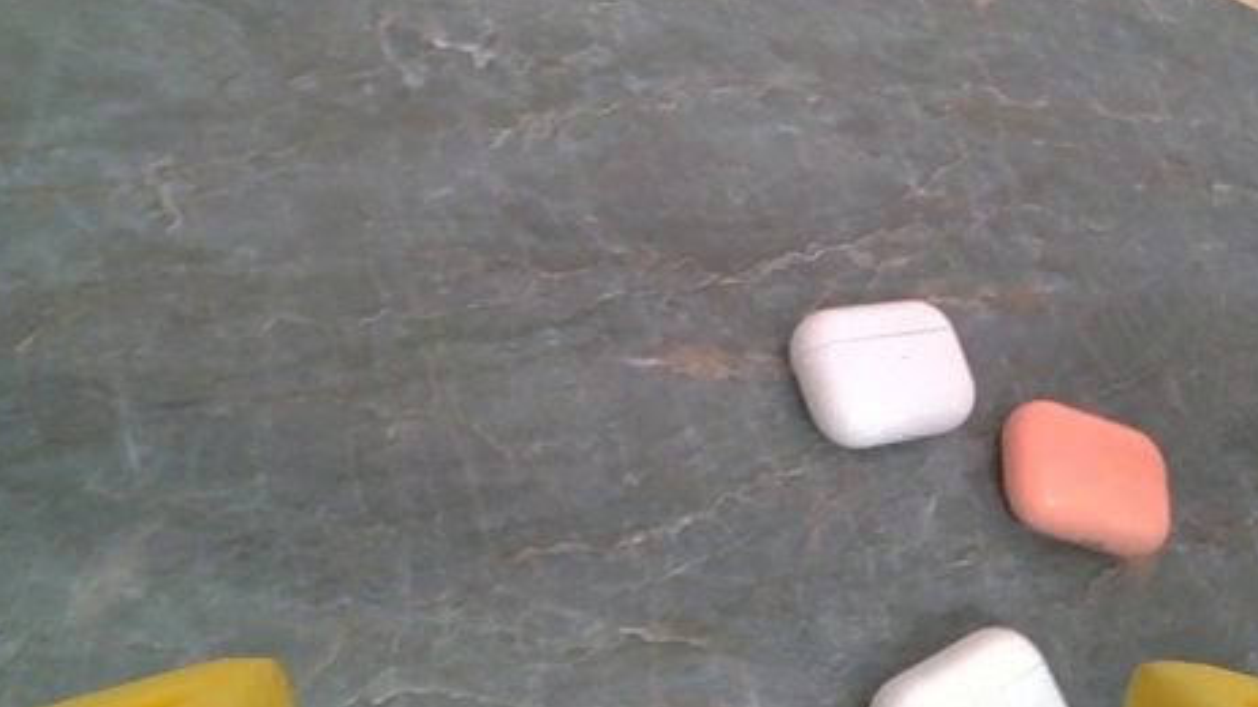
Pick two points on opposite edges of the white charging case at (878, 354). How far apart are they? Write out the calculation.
True span ≈ 4.3 cm
Edge pixels: (870, 306), (895, 443)
Span in the image = √((895 - 870)² + (443 - 306)²) = 139 px
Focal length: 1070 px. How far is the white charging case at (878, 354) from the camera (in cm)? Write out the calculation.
Distance = focal length × true span / span in the image = 1070 × 4.3 / 139 = 33.1 cm
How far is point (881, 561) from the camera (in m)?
0.316
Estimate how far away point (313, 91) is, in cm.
31.7
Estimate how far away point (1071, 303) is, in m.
0.406
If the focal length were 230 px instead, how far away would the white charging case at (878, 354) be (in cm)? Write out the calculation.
Distance = focal length × true span / span in the image = 230 × 4.3 / 139 = 7.1 cm
